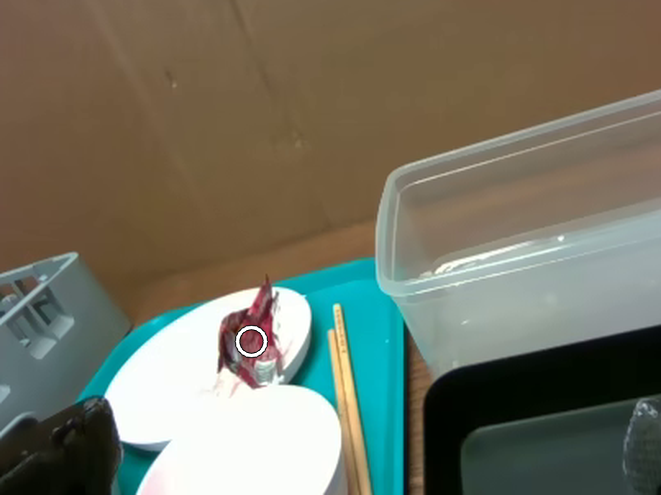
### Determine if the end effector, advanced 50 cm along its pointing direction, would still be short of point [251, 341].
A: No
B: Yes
A

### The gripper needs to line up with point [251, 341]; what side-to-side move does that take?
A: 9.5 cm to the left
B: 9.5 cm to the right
A

